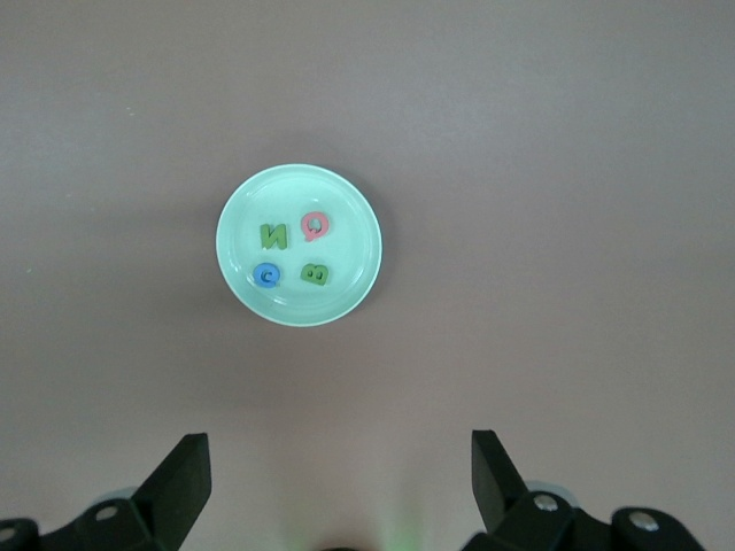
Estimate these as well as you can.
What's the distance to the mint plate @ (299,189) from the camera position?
53.3cm.
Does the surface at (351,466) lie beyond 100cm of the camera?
No.
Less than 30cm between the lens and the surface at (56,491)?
No.
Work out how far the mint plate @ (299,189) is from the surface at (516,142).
26.3cm.
